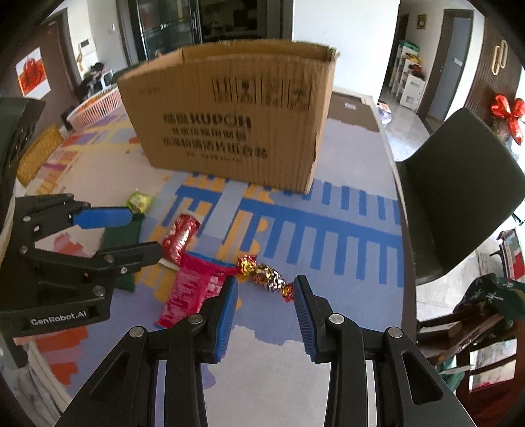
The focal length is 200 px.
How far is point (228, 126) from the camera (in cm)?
17.2
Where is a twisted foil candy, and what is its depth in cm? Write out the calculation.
Position in the image: (263, 275)
Endpoints: (261, 285), (271, 267)
Size in the image = √((271 - 261)² + (285 - 267)²) = 21 px
Actual size ≈ 1.7 cm
Distance from the camera = focal length × actual size / size in the image = 200 × 1.7 / 21 = 16.2 cm
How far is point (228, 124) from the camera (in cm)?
17.0
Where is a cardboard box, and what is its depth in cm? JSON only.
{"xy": [241, 110], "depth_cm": 15.3}
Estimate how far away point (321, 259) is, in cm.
18.8
